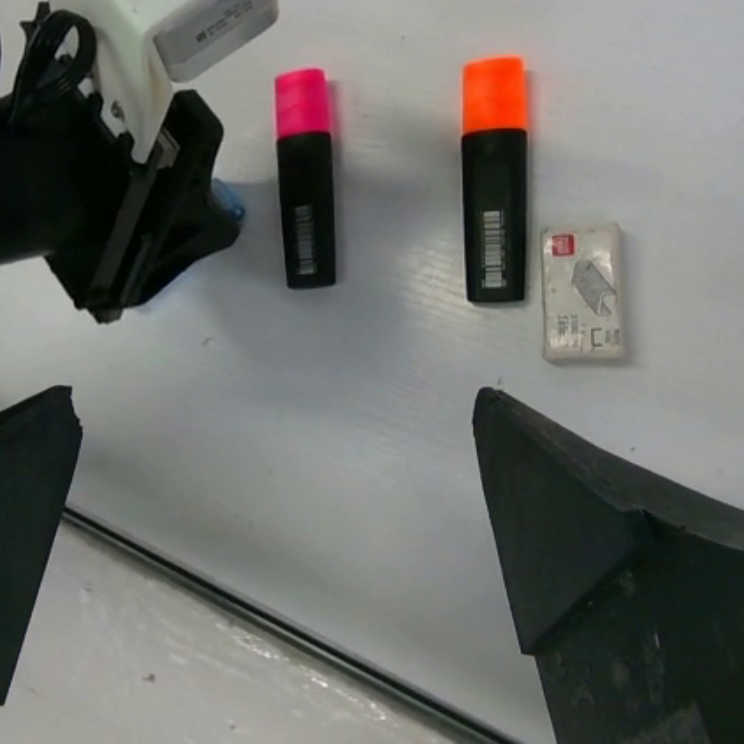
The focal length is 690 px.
In which direction and by how much should the end effector translate sideways to align with the orange highlighter located at (493, 132)?
Right by 86 mm.
Given the gripper's current pointing direction, how far ahead of the fingertips is the pink highlighter located at (306, 189)?
About 173 mm.
Tell me which way, left or right, the TCP should go for the white eraser located at (579, 255).
Right.
How far must the arm move sideways so the gripper is aligned with the pink highlighter located at (306, 189)?
Right by 8 mm.
After a 100 mm push forward along its pointing axis, is the end effector still shy of the orange highlighter located at (493, 132)? Write 1 for yes and 0 for no.
1
If we only count the gripper's forward direction, how far is the white eraser located at (579, 255) from the fingertips?
About 112 mm.
